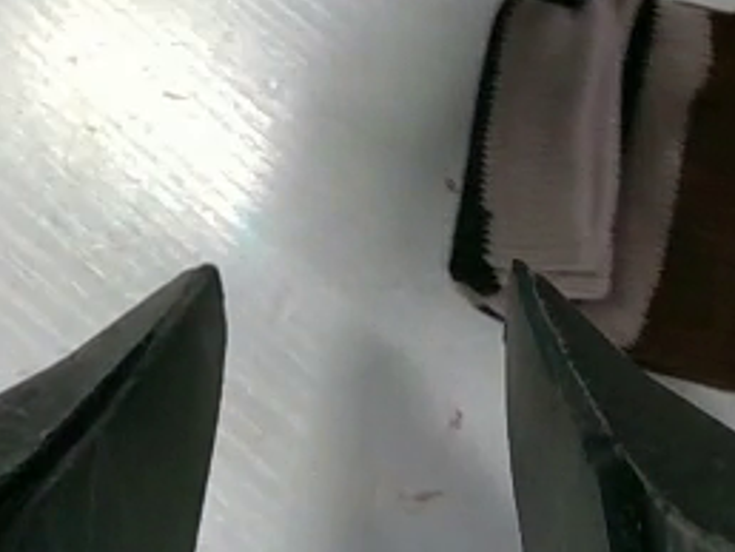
Comparing pixel 123,505 with pixel 309,431, the object at greater depth is pixel 309,431.
Pixel 323,27 lies at roughly 21.6 cm from the camera.
Pixel 300,371 and pixel 448,263 sit about 3.3 cm from each other.
Going straight from pixel 132,120 to pixel 323,27 covers 4.1 cm.
Pixel 733,81 lies at roughly 19.9 cm from the camera.
